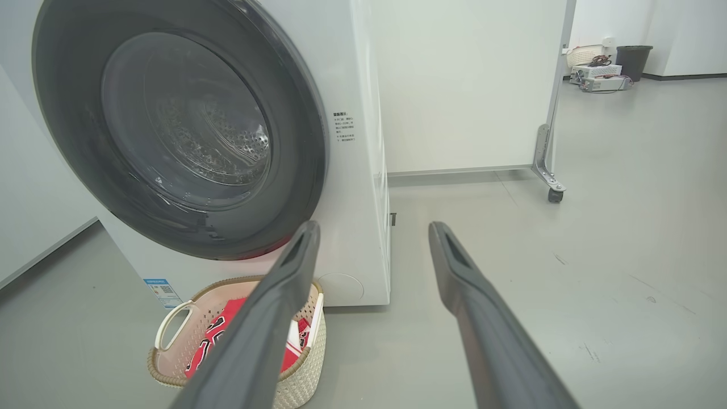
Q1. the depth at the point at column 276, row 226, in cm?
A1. 44.9 centimetres

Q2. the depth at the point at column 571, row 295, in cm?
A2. 58.3 centimetres

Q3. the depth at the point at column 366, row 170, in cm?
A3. 42.5 centimetres

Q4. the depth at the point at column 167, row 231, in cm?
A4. 48.5 centimetres

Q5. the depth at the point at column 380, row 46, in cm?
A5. 82.8 centimetres

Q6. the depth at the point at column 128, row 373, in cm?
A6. 55.5 centimetres

